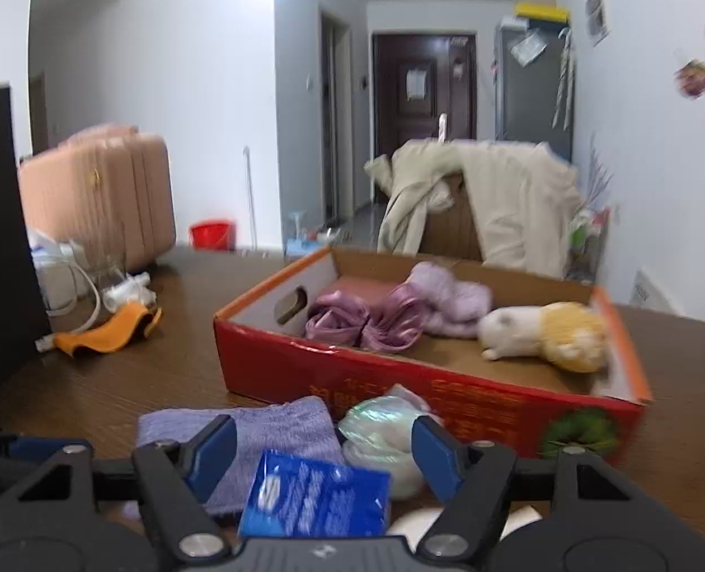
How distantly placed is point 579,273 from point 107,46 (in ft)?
12.833

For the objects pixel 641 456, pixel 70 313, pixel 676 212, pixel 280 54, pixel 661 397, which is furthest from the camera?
pixel 280 54

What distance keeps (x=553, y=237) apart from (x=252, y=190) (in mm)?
2303

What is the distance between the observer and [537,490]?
0.076 metres

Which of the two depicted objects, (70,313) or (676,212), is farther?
(676,212)

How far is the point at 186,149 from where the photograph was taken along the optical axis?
9.410 ft

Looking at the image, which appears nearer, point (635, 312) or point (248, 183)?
point (635, 312)

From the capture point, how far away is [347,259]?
1.637ft

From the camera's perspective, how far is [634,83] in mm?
1201

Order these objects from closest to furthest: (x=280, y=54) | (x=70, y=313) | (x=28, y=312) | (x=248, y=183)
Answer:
(x=28, y=312) < (x=70, y=313) < (x=280, y=54) < (x=248, y=183)

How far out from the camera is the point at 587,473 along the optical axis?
7.2 cm

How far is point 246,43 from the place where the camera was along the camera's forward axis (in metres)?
2.431

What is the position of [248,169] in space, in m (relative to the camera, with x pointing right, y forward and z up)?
(-0.719, 2.786, 0.827)

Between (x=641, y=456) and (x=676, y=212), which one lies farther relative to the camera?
(x=676, y=212)

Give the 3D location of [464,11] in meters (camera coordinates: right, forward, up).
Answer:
(1.229, 3.652, 2.974)

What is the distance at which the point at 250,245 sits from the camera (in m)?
2.997

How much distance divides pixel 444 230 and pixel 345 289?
26.16 inches

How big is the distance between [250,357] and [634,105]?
5.540ft

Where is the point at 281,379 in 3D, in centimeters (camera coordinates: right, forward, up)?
(-5.3, 30.4, -7.0)

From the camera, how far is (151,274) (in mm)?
625

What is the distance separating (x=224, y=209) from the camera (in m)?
2.963

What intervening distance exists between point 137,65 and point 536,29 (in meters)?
2.990

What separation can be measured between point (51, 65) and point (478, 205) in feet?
14.374
